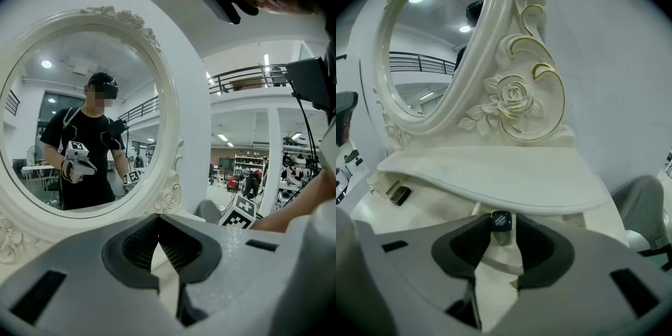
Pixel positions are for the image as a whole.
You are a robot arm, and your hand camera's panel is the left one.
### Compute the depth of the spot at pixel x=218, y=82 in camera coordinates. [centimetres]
Somewhere near 229.0 cm.

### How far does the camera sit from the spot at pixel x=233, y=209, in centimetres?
Approximately 19.4 cm.

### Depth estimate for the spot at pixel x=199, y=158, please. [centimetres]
Around 60.9 cm.

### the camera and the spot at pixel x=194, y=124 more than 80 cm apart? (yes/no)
No.

